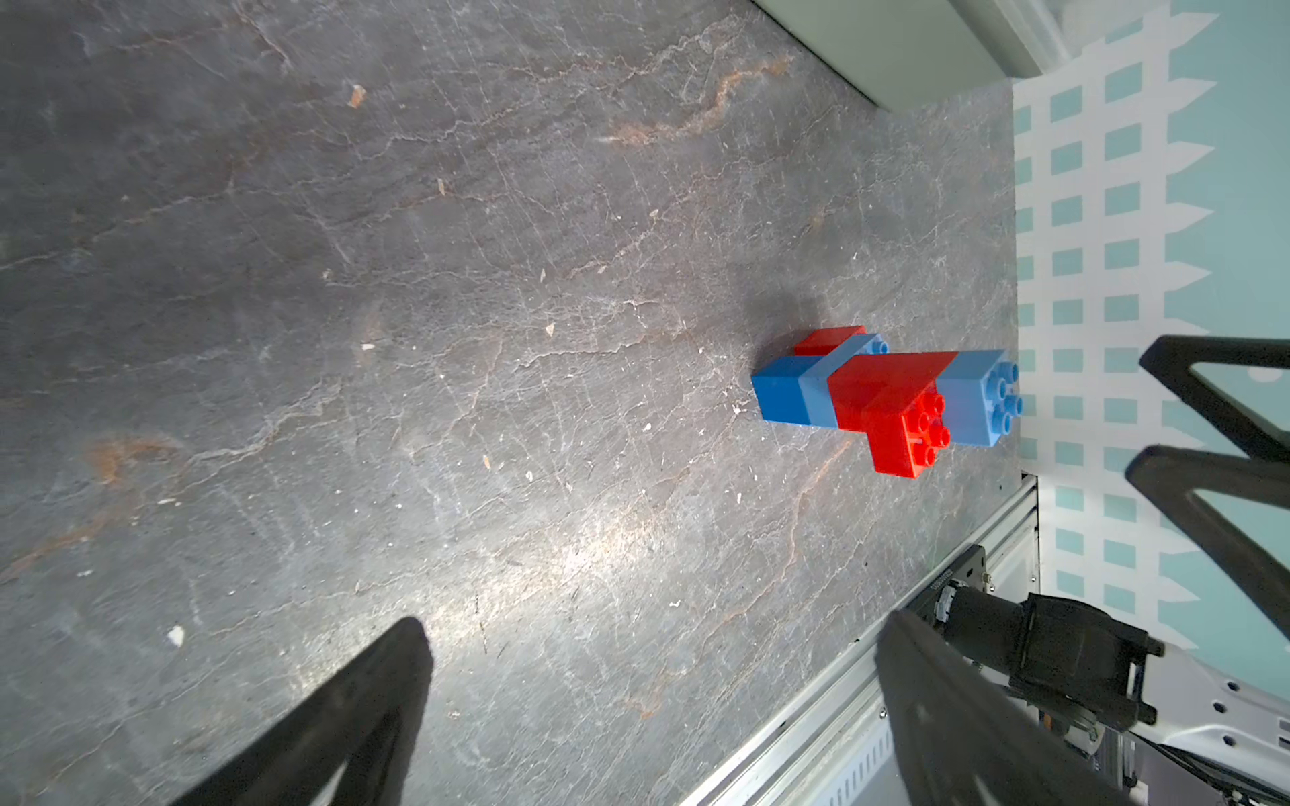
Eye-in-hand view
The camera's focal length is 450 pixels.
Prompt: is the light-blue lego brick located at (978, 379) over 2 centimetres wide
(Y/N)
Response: Y.

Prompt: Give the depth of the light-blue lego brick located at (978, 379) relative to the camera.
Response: 20.8 centimetres.

